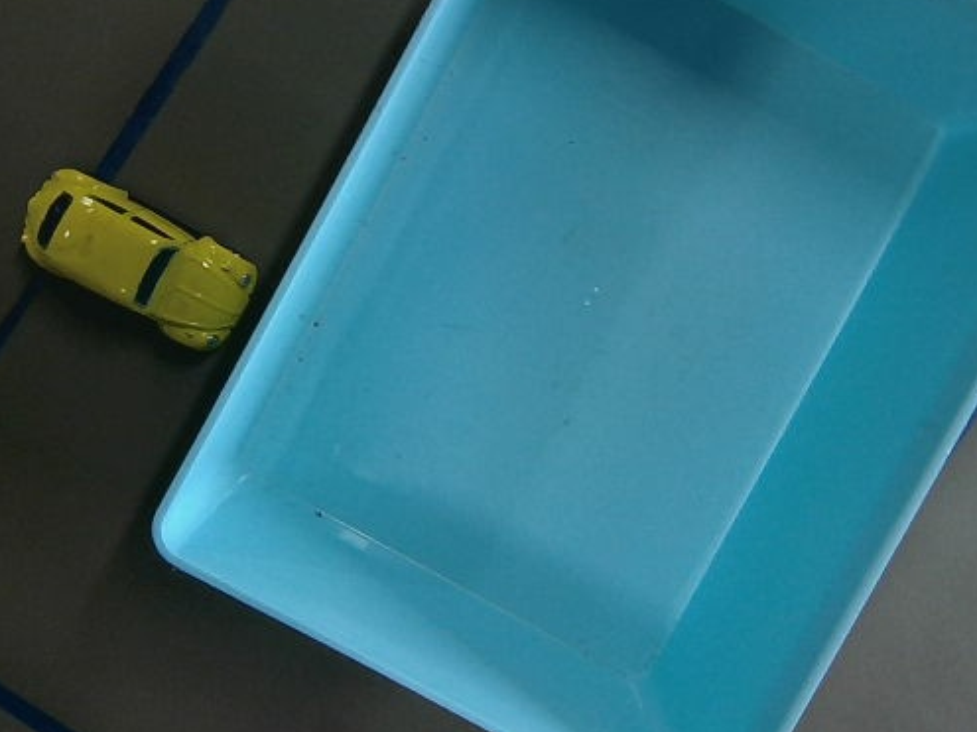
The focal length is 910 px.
> The car seen at (x=91, y=235): how long? Roughly is fine.
Around 4 inches, longest side.
> Measured side to side, is the car seen at (x=91, y=235) larger than 4 inches? Return a boolean.
false
